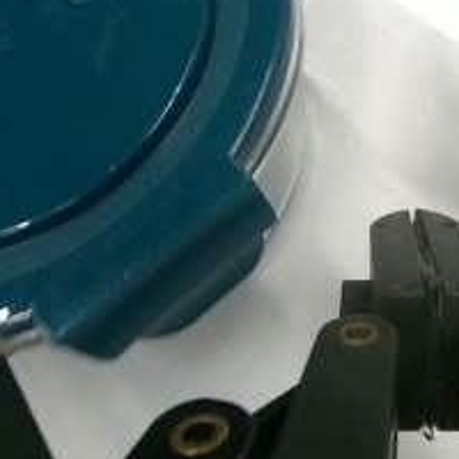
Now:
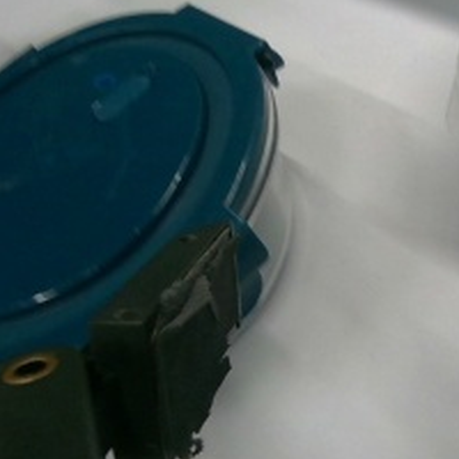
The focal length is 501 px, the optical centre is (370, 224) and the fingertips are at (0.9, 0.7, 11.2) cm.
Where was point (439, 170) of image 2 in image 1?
out of view
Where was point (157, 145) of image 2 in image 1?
[147, 49]
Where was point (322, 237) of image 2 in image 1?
[333, 178]
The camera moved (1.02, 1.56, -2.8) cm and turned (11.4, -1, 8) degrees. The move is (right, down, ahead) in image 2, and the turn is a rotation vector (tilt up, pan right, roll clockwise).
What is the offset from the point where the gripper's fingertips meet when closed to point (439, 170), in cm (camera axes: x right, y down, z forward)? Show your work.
Match in image 1: out of view, so can't triangulate
Estimated depth ≈ 21.0 cm
Right of the camera = (x − centre x) × depth / focal length = (439 − 370) × 21.0 / 501 = 2.9 cm
Down from the camera = (y − centre y) × depth / focal length = (170 − 224) × 21.0 / 501 = -2.3 cm
Offset = (right, down, depth) − fingertips = (2.9, -2.3, 21.0) − (0.9, 0.7, 11.2) = (2.0, -3.0, 9.8) cm
Between the fingers? no
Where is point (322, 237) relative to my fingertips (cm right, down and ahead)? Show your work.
Match in image 1: (333, 178)
Lens distortion: small
Corrected for the turn = (333, 178) rotated by (-11.4, 1, -8) degrees = (343, 283)
Shift in y = 283 − 237 = 46 px
Pixels from centre = 283 − 224 = 59 px
Depth = (focal length × move down − pixels from centre × move ahead) / shift = (501 × 1.56 − 59 × (-2.8)) / 46 = (781.56 − (-165.2)) / 46 = 946.76 / 46 = 20.6 cm
Right of the camera = (x − centre x) × depth / focal length = (322 − 370) × 20.6 / 501 = -2.0 cm
Down from the camera = (y − centre y) × depth / focal length = (237 − 224) × 20.6 / 501 = 0.5 cm
Offset = (right, down, depth) − fingertips = (-2.0, 0.5, 20.6) − (0.9, 0.7, 11.2) = (-2.9, -0.2, 9.4) cm
Between the fingers? no
